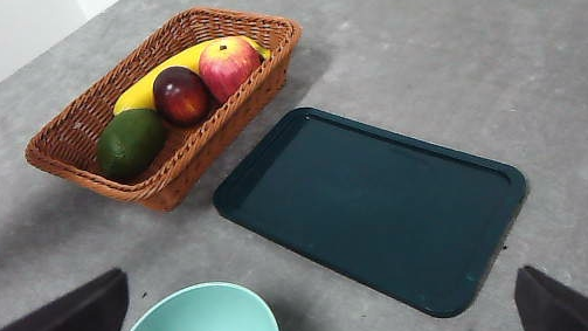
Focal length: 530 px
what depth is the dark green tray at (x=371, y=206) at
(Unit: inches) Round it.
19 in.

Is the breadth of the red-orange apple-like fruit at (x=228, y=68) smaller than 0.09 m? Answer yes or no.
Yes.

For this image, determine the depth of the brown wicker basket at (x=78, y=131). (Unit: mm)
595 mm.

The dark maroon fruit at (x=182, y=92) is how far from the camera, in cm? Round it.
57 cm.

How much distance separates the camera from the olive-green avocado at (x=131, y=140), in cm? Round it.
54 cm.

